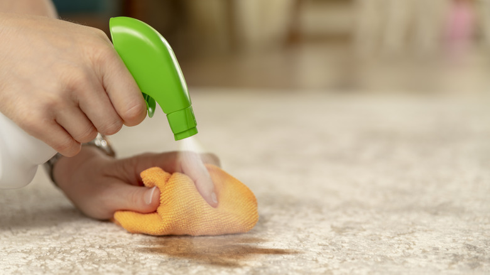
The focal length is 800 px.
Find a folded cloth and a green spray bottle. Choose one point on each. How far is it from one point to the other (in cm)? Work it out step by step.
Folded cloth: pixel (193, 206), depth ≈ 69.1 cm
Green spray bottle: pixel (154, 72), depth ≈ 65.0 cm
Difference in the image plane ≈ 11.6 cm
Depth difference = 69.1 - 65.0 = 4.1 cm
Distance = √(difference in the image plane² + depth difference²) = √(11.6² + 4.1²) = 12.3 cm
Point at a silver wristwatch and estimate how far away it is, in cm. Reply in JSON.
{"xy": [94, 142], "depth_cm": 81.1}
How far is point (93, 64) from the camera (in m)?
0.644
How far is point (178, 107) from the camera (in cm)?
65.9
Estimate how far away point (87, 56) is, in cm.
64.5
